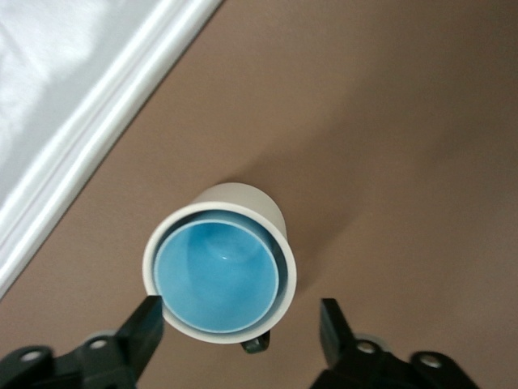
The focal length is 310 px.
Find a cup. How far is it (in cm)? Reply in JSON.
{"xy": [218, 263], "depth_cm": 26.3}
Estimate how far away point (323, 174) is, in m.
0.256
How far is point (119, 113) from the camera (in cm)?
24.3
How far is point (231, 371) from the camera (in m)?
0.306
